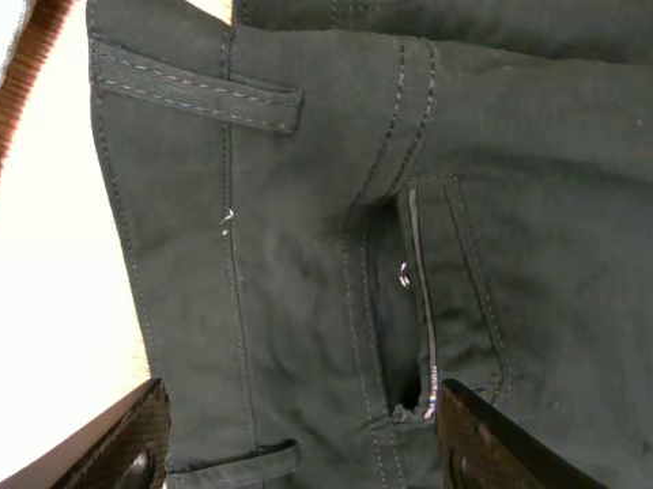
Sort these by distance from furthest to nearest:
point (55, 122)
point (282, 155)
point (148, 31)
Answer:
point (55, 122) > point (282, 155) > point (148, 31)

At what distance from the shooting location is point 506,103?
120 millimetres

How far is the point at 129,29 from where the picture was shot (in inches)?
3.79

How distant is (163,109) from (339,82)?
0.043 meters

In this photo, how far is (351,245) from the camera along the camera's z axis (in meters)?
0.175

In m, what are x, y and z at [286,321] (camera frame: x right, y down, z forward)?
(-0.016, 0.030, 0.174)

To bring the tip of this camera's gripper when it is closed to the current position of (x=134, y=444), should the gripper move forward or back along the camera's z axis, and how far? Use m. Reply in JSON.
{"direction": "back", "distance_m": 0.020}

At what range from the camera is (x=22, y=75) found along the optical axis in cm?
15.9

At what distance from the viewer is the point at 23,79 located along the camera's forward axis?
0.159m

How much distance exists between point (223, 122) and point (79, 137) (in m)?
0.092

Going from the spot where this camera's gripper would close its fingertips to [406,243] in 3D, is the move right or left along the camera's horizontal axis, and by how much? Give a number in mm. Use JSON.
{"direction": "right", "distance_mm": 30}

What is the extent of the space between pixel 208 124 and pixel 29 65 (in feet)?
0.335

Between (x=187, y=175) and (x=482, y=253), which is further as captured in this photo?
(x=482, y=253)

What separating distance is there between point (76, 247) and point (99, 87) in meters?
0.094

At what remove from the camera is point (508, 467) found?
6.5 centimetres

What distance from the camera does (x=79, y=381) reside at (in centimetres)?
18.6

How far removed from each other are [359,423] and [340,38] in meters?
0.155

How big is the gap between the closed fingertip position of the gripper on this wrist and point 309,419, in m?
0.098

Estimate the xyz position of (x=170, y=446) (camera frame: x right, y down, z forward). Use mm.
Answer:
(-61, 79, 169)

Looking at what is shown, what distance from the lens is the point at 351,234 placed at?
172 mm

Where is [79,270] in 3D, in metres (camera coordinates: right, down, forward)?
(-0.102, 0.011, 0.177)

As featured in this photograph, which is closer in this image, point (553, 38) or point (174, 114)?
point (174, 114)

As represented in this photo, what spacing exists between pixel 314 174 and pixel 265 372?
0.089 m

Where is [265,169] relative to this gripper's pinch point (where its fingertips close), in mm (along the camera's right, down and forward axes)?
(-12, -55, 30)

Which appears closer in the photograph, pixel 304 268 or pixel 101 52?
pixel 101 52

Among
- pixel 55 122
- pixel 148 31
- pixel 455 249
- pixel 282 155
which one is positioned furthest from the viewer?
pixel 55 122

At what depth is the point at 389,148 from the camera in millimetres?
117
